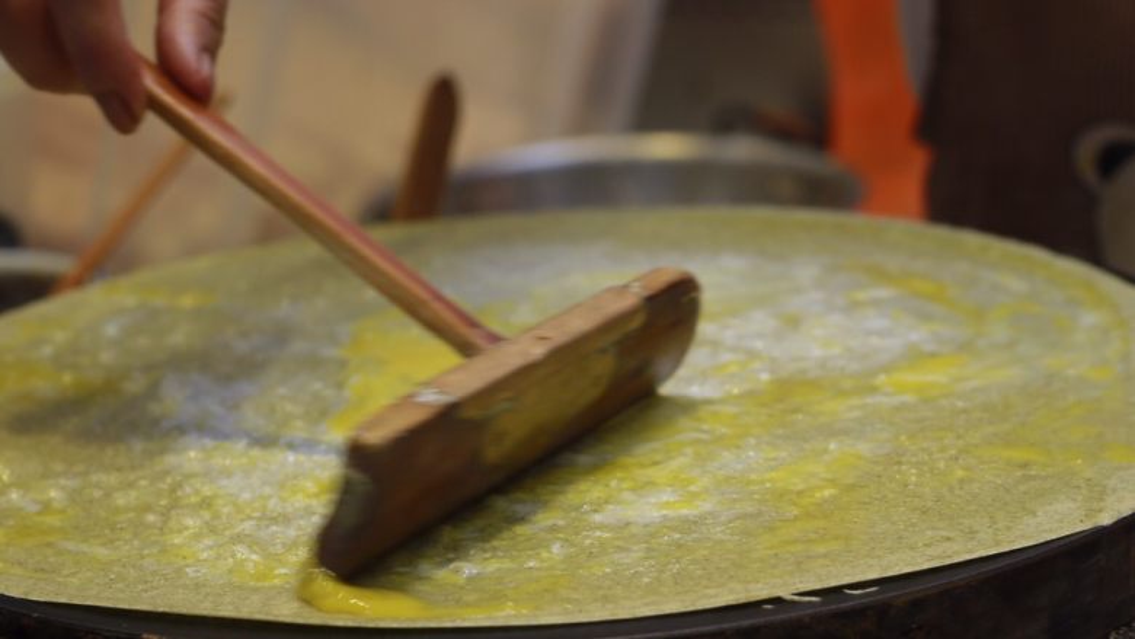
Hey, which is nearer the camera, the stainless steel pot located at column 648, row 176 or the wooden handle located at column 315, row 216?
the wooden handle
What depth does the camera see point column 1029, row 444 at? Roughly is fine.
roughly 59 centimetres
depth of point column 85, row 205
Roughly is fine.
roughly 132 centimetres
